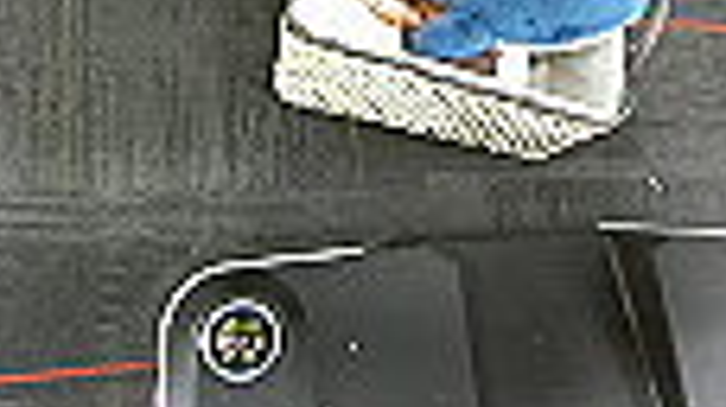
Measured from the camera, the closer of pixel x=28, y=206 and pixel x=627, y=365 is pixel x=627, y=365.
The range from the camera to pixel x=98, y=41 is 0.677 meters.
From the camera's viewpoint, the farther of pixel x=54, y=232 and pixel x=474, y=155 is pixel x=474, y=155.
